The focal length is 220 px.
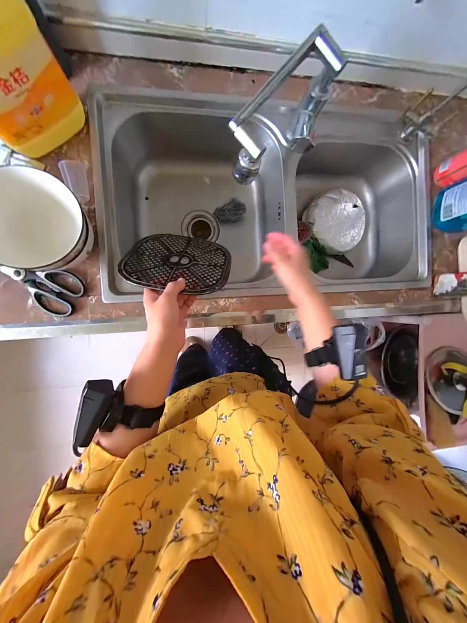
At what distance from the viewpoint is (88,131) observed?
1.426 ft

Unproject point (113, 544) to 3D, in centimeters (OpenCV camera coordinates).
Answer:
(-9.3, 18.1, 17.1)

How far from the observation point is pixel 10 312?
1.458ft

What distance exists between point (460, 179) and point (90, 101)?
32.13 inches

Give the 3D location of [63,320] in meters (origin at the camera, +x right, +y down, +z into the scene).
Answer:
(-0.332, 0.018, 0.431)

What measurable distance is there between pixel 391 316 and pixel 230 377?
0.620m

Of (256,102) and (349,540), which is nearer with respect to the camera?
(349,540)

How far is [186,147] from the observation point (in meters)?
0.593

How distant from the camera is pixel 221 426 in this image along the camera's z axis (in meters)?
0.263

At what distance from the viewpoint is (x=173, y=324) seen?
0.305m

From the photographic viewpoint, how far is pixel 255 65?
478 mm

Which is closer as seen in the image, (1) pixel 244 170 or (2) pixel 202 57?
(1) pixel 244 170

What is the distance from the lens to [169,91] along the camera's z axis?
46.4 cm

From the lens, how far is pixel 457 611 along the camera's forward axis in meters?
0.104

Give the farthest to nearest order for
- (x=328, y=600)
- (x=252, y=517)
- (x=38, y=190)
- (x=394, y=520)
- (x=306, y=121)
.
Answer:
(x=306, y=121)
(x=38, y=190)
(x=252, y=517)
(x=394, y=520)
(x=328, y=600)

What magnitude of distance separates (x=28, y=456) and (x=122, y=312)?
1.834 m

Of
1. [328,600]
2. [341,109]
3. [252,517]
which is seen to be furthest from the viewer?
[341,109]

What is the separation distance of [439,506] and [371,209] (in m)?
0.744

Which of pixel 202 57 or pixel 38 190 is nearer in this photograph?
pixel 38 190

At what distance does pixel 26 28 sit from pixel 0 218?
243 millimetres

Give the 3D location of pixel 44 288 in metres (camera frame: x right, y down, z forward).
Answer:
(-0.360, -0.044, 0.419)

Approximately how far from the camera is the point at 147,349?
0.948 ft

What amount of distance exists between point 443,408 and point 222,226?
0.870 meters
